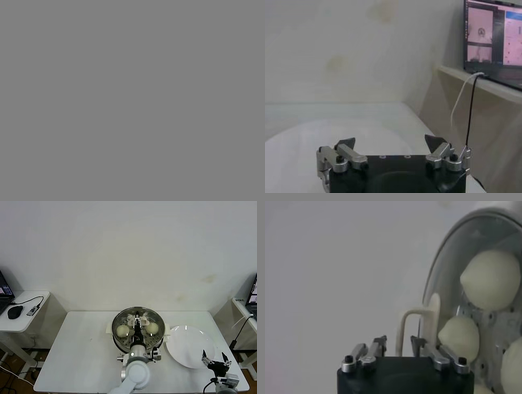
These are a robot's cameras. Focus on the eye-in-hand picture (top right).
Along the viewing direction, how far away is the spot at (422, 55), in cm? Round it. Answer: Depth: 67cm.
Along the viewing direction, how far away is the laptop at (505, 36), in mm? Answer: Around 699mm.
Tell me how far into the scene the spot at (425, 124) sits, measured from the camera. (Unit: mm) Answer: It's about 783mm away.
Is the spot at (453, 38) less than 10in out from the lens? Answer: No
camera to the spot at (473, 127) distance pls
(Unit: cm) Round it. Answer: Looks like 86cm.
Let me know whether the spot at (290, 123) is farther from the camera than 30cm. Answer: Yes
